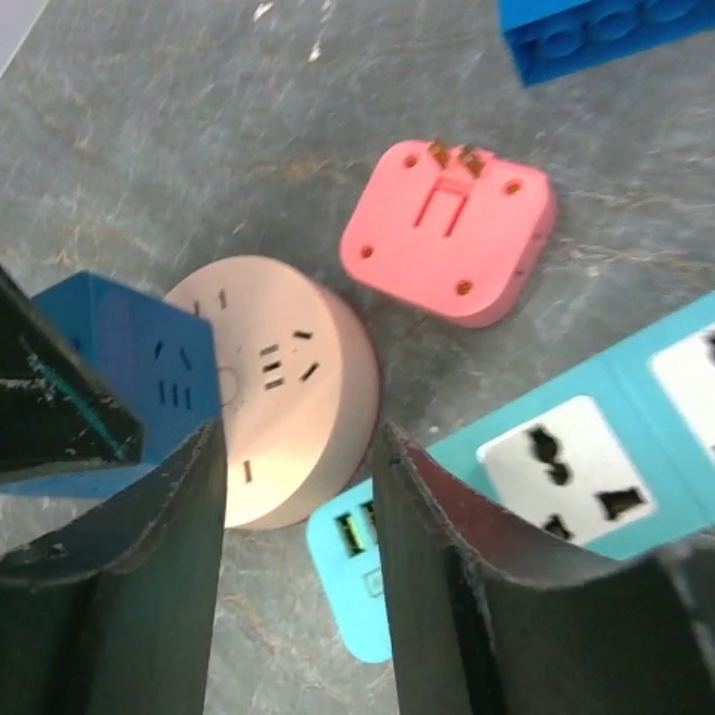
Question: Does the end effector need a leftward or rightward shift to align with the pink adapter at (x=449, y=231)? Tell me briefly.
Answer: Right, judging by the image.

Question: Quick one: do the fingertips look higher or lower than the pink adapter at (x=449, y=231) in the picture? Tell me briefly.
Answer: The fingertips are lower in the picture.

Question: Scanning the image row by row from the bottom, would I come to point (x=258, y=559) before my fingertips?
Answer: Yes.

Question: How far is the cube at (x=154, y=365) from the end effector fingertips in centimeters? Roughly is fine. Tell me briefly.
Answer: 8 cm away.

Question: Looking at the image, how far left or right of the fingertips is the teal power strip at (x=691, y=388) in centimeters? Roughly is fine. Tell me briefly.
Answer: From here, 10 cm right.

